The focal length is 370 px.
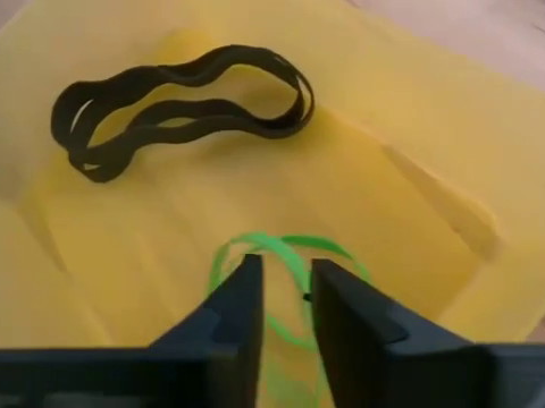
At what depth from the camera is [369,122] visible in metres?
0.191

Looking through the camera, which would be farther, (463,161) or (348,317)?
(463,161)

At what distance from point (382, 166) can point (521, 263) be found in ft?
0.234

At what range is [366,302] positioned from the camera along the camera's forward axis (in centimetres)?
7.5

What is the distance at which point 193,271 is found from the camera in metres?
0.186

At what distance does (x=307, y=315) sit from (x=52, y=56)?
7.71 inches

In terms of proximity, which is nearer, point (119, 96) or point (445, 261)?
point (445, 261)

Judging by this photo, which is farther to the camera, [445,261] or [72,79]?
[72,79]

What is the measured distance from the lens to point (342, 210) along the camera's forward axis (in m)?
0.179

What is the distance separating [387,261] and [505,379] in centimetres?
13.3

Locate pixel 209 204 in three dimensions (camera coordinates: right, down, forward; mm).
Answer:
(-34, 0, 196)

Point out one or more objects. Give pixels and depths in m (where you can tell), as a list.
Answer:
- bin (476, 170): 0.171 m
- green band (276, 252)

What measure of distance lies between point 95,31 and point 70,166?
3.22 inches

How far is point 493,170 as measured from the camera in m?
0.170

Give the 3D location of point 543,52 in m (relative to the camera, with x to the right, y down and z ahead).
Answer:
(0.132, -0.074, 0.185)

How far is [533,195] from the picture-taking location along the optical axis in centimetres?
16.5

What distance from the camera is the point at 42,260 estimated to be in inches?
8.19

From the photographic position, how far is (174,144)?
0.207 m
